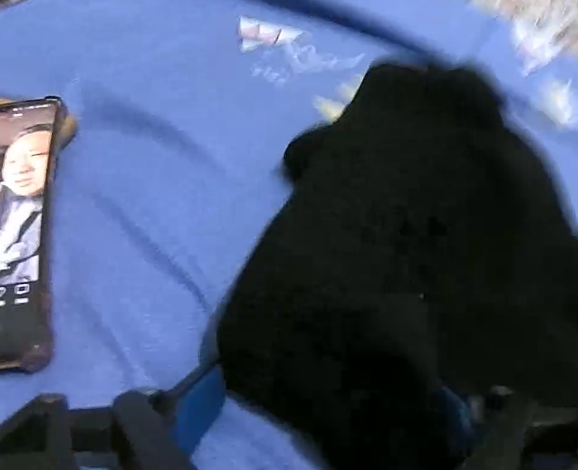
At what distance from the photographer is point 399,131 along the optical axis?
195 millimetres

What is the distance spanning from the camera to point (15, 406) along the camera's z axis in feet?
0.384

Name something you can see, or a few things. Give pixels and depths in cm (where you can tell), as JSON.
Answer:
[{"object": "black pants", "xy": [409, 236]}, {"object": "blue bedsheet", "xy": [145, 50], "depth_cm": 30.9}]

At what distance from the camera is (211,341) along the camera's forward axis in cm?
14.9

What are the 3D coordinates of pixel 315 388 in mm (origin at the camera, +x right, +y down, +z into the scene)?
(8, 46, 128)

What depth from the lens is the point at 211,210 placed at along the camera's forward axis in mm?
195

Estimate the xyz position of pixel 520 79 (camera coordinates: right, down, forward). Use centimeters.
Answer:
(26.1, -18.3, 44.1)

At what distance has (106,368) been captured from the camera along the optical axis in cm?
13.4

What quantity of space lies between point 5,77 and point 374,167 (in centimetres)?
25.7

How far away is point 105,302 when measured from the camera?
0.498 ft

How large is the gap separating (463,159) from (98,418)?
17.7 centimetres

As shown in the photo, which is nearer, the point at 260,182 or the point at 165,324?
the point at 165,324

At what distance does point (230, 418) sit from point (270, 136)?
162 mm

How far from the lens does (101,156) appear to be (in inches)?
8.20

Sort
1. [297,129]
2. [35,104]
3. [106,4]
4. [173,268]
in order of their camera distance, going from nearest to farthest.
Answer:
[173,268] < [35,104] < [297,129] < [106,4]

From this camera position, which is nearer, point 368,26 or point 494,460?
point 494,460

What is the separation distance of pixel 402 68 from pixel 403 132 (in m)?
0.044

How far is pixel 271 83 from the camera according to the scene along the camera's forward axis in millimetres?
302
